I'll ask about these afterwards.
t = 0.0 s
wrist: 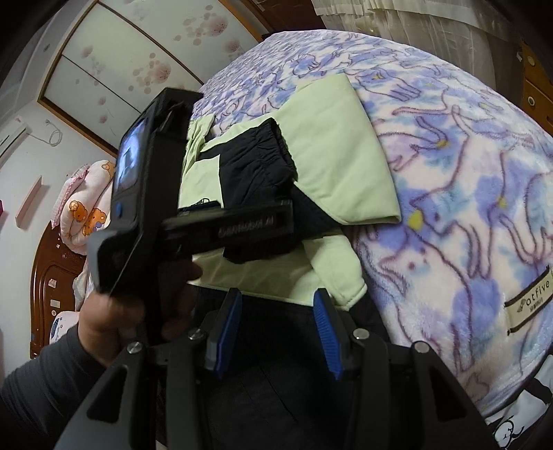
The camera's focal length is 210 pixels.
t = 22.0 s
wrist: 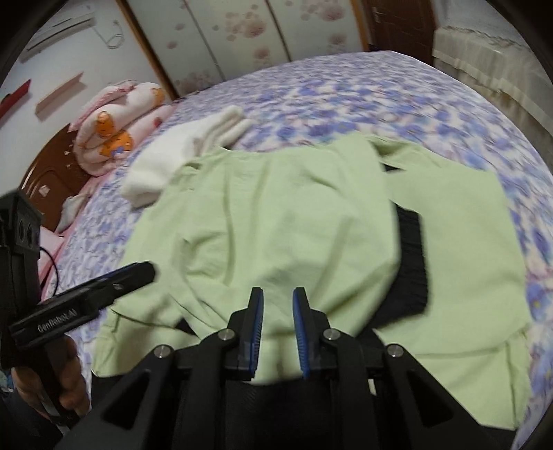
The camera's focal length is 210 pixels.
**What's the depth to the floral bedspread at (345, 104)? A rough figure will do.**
Approx. 0.38 metres.

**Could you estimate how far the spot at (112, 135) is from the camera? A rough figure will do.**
Approx. 0.80 metres.

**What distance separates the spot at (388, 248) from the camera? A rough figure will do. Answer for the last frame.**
Approx. 0.15 metres.

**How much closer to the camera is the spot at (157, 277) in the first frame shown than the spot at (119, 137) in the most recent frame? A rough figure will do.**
0.73 metres.

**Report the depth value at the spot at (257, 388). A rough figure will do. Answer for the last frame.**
Approx. 0.14 metres.

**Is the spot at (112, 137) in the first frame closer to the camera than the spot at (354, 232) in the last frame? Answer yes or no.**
No.

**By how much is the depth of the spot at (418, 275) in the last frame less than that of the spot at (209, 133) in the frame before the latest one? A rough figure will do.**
0.29 metres.

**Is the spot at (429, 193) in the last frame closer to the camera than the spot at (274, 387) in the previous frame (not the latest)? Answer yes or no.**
No.

